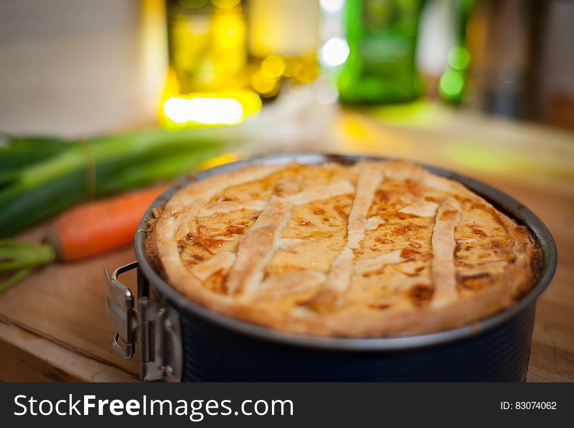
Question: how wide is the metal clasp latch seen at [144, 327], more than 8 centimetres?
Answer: nope

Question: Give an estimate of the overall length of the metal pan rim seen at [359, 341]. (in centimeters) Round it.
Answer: 21 centimetres

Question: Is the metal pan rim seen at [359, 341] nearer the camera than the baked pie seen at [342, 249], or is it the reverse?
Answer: the metal pan rim

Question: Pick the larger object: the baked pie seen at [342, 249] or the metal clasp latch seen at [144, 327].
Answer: the baked pie

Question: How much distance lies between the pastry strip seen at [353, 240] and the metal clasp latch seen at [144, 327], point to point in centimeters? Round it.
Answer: 13 centimetres

